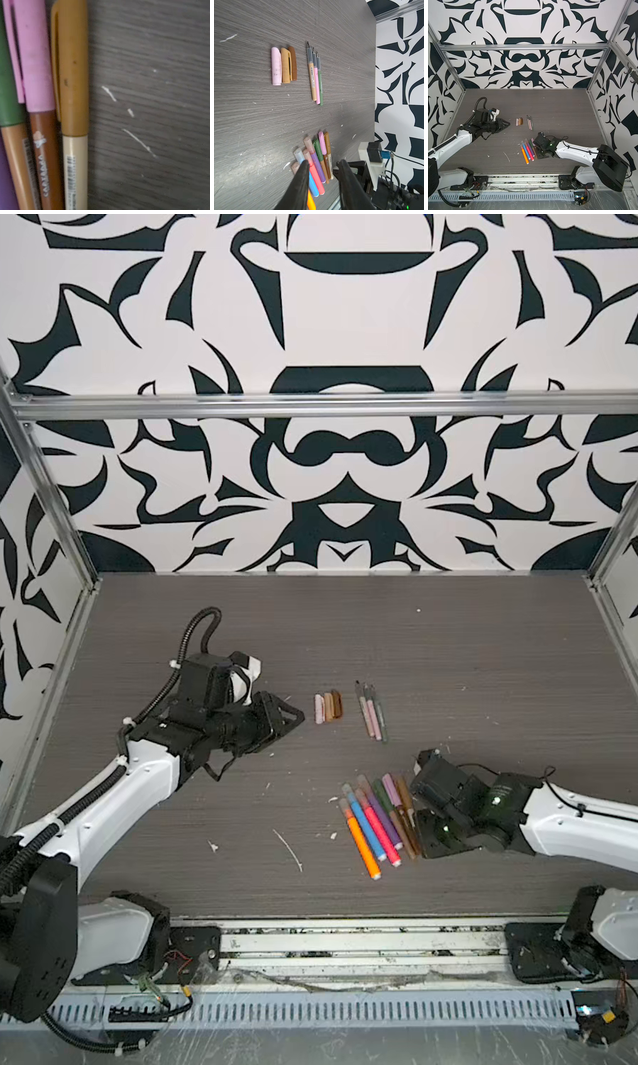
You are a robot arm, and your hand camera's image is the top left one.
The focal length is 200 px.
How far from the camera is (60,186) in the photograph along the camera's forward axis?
98 mm

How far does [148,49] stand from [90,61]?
0.089 ft

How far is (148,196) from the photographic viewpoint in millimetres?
99

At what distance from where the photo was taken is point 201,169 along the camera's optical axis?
3.77 inches

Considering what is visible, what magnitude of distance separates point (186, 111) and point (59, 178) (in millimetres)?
69

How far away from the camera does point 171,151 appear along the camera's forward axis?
0.318ft

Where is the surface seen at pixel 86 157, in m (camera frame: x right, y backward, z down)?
(-0.009, -0.093, 0.024)

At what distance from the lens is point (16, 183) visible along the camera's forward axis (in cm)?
9.7

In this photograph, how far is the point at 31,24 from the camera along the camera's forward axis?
88 mm

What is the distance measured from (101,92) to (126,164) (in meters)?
0.036

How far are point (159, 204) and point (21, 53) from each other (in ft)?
0.312

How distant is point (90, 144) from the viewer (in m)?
0.101

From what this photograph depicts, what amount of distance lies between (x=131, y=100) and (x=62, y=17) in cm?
4.6

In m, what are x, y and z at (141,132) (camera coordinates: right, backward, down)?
(0.017, -0.098, 0.013)

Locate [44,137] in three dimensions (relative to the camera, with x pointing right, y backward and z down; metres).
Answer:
(-0.029, -0.092, 0.015)

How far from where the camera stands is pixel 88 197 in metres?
0.103

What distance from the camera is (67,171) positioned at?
92 millimetres

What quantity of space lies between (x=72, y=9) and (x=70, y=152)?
58 millimetres
